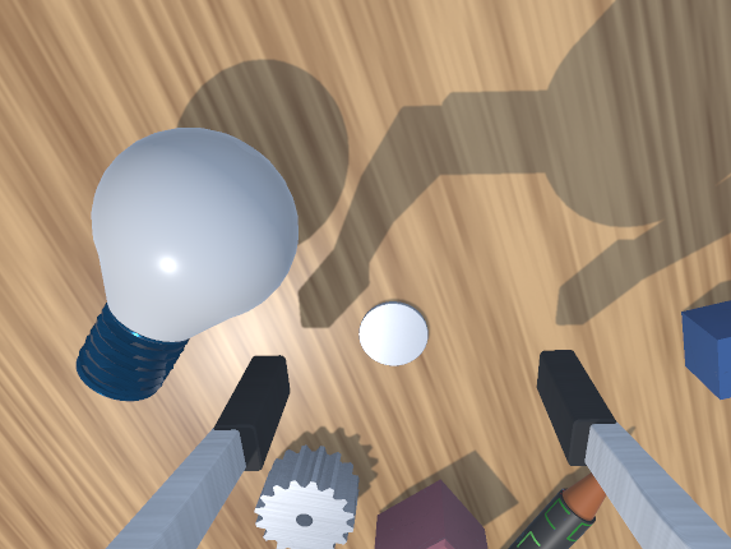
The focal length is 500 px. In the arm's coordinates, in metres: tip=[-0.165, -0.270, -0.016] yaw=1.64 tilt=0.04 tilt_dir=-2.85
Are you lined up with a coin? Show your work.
Coin: pixel (393, 333)
Where the gripper would land: (412, 340)
Gap right in the picture ≈ -0.007 m
Gap up in the picture ≈ 0.002 m
Picture right, in the arm's axes = (cos(yaw), sin(yaw)) = (cos(1.64), sin(1.64)) = (-0.069, 0.998)
Picture up, in the arm's axes = (-sin(yaw), cos(yaw)) = (-0.998, -0.069)
Move = gap right × picture right + gap up × picture up = -0.007 × (-0.069, 0.998) + 0.002 × (-0.998, -0.069) = (-0.002, -0.007) m
New position = tip + move = (-0.165, -0.270) + (-0.002, -0.007) = (-0.167, -0.277) m
Length of the move = √((-0.002)² + (-0.007)²) = 0.007 m
Lined up (within 0.02 m)? 0.007 < 0.02, so yes
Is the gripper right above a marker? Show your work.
Marker: pixel (541, 544)
Where the gripper would land: (412, 340)
Gap right in the picture ≈ 0.050 m
Gap up in the picture ≈ -0.085 m
Picture right, in the arm's axes = (cos(yaw), sin(yaw)) = (cos(1.64), sin(1.64)) = (-0.069, 0.998)
Picture up, in the arm's axes = (-sin(yaw), cos(yaw)) = (-0.998, -0.069)
Move = gap right × picture right + gap up × picture up = 0.050 × (-0.069, 0.998) + (-0.085) × (-0.998, -0.069) = (0.081, 0.056) m
New position = tip + move = (-0.165, -0.270) + (0.081, 0.056) = (-0.084, -0.214) m
Length of the move = √(0.081² + 0.056²) = 0.098 m
Lined up (within 0.02 m)? 0.098 ≥ 0.02, so no
